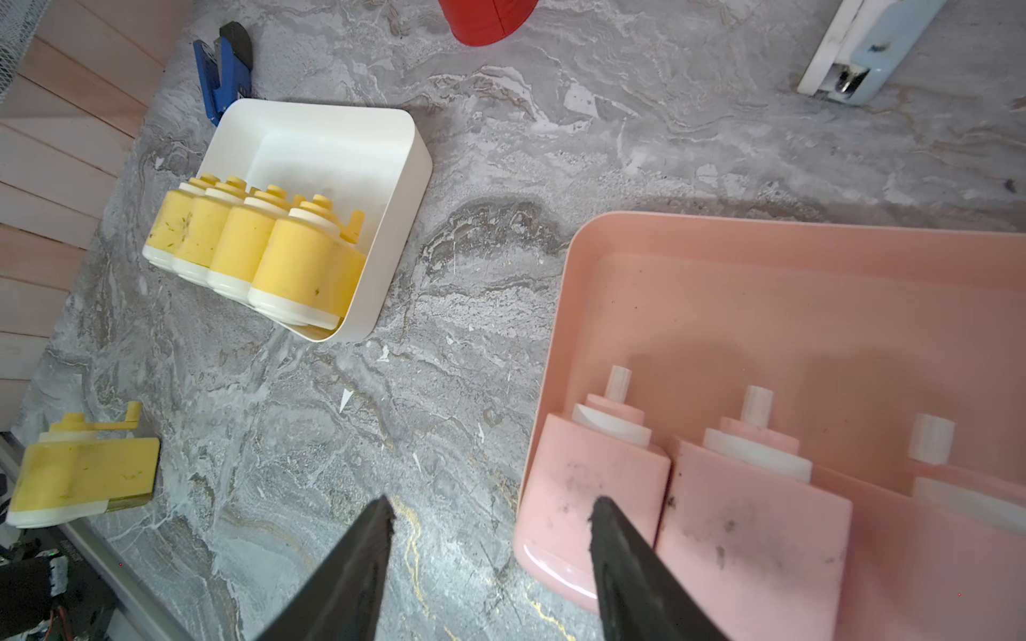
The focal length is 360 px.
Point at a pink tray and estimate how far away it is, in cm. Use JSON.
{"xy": [874, 321], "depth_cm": 18.6}
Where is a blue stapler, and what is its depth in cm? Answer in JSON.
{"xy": [226, 85], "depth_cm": 43.0}
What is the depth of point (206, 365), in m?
0.37
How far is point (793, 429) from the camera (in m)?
0.19
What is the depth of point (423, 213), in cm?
31.1
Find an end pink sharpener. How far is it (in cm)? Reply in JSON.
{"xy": [596, 457], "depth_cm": 14.7}
